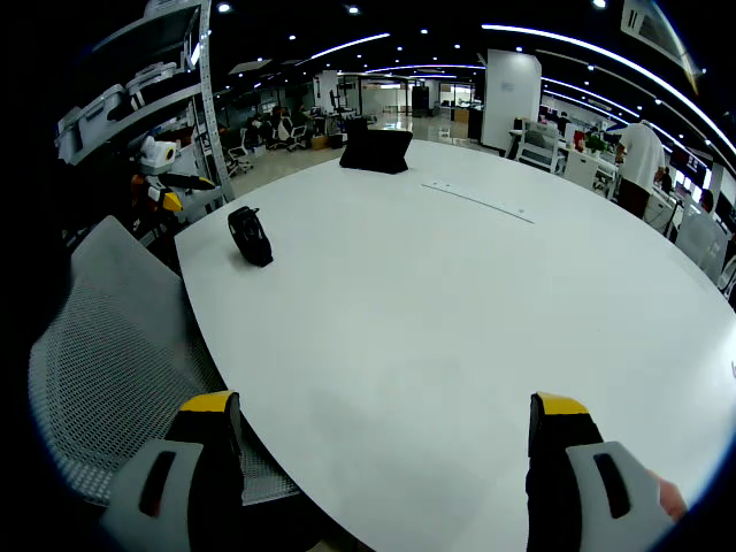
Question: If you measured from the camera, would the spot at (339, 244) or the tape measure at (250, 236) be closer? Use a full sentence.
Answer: From the camera's viewpoint, the closer of the spot at (339, 244) and the tape measure at (250, 236) is the tape measure at (250, 236).

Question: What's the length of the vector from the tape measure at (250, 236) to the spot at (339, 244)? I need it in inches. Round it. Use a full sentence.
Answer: The real-world distance between the tape measure at (250, 236) and the spot at (339, 244) is approximately 6 in.

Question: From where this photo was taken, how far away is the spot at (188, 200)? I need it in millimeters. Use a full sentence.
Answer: From the lens, the spot at (188, 200) is about 889 mm away.

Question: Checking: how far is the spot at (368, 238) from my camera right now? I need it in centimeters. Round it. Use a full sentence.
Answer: Looking through the camera, the spot at (368, 238) is about 41 cm away.

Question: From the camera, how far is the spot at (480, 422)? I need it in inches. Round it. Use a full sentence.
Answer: The camera sees the spot at (480, 422) at a depth of 7 in.

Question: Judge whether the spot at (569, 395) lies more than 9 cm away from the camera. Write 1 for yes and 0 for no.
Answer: 1

